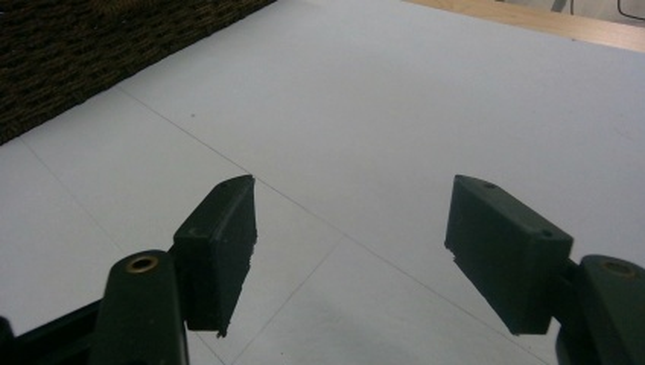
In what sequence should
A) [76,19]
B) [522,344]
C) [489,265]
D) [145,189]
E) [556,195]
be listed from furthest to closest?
1. [76,19]
2. [145,189]
3. [556,195]
4. [522,344]
5. [489,265]

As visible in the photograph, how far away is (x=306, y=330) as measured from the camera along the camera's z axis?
16.4 centimetres

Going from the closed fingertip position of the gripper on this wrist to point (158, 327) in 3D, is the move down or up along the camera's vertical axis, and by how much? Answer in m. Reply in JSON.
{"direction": "down", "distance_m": 0.017}

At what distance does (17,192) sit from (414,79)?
0.326m

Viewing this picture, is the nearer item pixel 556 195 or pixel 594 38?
pixel 556 195

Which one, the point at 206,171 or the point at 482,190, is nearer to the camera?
the point at 482,190

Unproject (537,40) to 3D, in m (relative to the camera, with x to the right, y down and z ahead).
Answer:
(0.207, -0.136, 0.314)

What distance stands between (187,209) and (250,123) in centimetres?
8.9

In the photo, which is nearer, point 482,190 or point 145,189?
point 482,190

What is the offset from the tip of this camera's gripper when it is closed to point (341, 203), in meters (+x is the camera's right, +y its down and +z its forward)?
(0.004, 0.007, 0.101)

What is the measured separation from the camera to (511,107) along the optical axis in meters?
0.257

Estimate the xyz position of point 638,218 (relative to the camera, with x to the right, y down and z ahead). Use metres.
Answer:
(0.180, 0.021, 0.188)

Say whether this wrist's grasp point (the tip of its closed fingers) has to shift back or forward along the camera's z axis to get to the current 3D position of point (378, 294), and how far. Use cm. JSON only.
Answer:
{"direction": "forward", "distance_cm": 6.1}

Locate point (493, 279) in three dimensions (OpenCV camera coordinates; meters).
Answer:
(0.042, 0.024, 0.081)

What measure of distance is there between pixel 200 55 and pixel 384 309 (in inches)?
12.40

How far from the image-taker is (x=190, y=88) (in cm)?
31.2

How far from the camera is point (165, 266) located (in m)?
0.066

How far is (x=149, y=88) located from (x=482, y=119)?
0.982 feet

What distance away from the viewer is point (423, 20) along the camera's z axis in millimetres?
358

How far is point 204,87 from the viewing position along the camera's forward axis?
1.021ft

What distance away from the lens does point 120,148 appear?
0.874 feet

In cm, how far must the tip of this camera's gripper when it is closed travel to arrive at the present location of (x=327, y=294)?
8.3

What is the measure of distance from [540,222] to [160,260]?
8.2cm

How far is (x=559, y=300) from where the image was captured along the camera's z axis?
68mm

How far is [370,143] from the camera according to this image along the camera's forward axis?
0.803 feet

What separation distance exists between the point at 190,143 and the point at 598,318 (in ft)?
0.860

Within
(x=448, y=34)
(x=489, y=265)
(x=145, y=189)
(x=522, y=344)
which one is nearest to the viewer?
(x=489, y=265)
